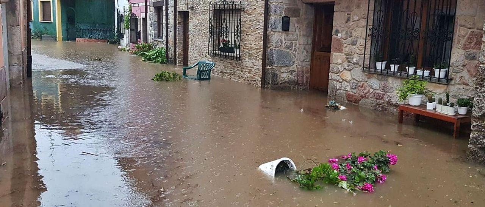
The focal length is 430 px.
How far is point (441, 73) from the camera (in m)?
6.586
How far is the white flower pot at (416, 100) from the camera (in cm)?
653.1
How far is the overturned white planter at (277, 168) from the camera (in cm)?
446.1
